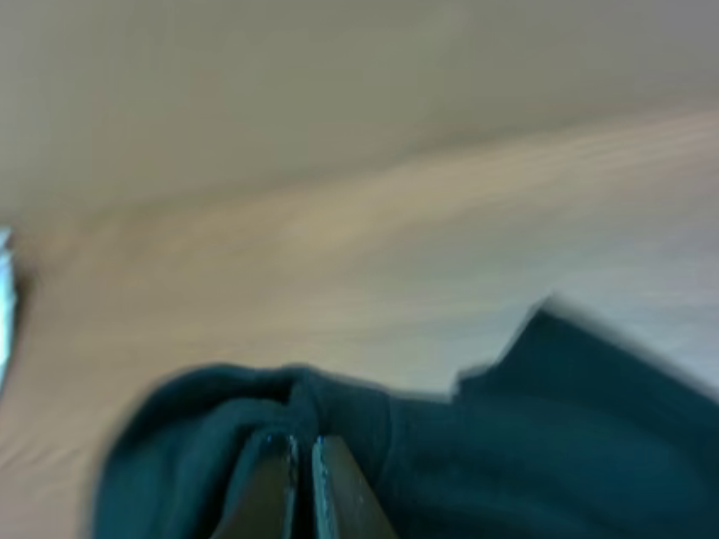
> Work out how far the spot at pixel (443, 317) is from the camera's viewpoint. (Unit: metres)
0.398 m
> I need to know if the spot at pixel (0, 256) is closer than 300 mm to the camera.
no
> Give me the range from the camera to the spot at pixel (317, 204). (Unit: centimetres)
49.1 cm
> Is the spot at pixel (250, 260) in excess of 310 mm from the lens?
yes
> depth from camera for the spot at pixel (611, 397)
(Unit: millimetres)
336 mm
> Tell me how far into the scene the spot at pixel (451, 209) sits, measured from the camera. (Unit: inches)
17.4 in
